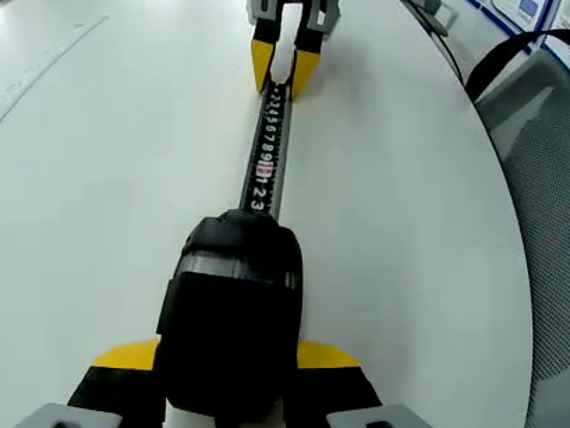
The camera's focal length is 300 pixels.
In this picture, how far from the camera is the point at (317, 10)? Answer in a sentence.
Answer: That's 223 millimetres.
In this picture, how far from the camera is the point at (13, 172)? Answer in a sentence.
Answer: That's 176 millimetres.
In this picture, how far from the camera is the point at (225, 102)? Answer in a sentence.
Answer: That's 254 millimetres.
In this picture, how far from the camera is the point at (248, 71)? Answer in a sentence.
Answer: That's 286 millimetres.
In this picture, how far from the camera is the point at (6, 64)? Answer in a sentence.
Answer: That's 255 millimetres.
In this picture, how far from the camera is the point at (463, 200)? Answer in a sentence.
Answer: That's 249 millimetres.
